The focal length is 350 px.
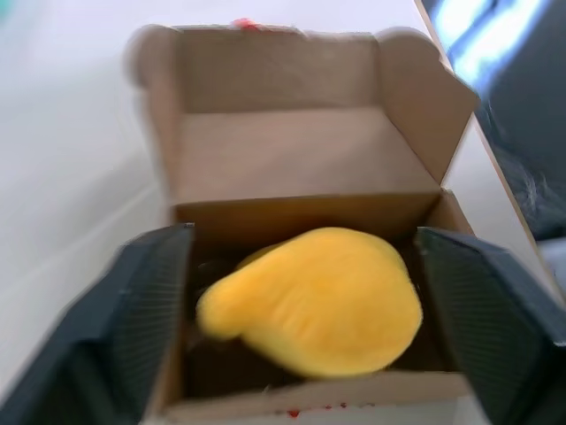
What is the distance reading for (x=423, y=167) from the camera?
0.647 feet

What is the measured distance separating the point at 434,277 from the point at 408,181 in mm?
105

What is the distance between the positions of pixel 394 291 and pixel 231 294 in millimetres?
70

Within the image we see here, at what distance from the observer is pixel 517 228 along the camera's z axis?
239mm

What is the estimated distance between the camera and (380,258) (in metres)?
0.158

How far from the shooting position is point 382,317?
0.465 ft

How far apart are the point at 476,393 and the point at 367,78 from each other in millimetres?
219

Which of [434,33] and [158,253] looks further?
[434,33]

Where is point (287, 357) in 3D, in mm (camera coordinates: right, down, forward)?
(2, 58, 140)

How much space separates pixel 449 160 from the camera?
0.186m

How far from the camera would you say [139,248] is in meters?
0.075

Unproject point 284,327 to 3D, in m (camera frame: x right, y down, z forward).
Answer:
(0.001, 0.045, 0.139)

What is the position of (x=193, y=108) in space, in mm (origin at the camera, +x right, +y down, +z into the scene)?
(-59, -70, 230)

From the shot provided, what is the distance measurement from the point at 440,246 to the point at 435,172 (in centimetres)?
11.6

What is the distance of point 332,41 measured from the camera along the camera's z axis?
24.2cm

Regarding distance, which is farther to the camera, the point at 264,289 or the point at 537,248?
the point at 537,248

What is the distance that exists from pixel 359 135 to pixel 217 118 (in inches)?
3.55

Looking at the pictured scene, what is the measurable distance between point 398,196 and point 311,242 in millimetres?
57

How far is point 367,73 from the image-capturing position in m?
0.246

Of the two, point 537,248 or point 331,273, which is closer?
point 331,273

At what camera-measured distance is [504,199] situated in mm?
252

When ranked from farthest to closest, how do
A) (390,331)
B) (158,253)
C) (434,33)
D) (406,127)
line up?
1. (434,33)
2. (406,127)
3. (390,331)
4. (158,253)

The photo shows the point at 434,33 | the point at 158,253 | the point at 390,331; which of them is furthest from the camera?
the point at 434,33
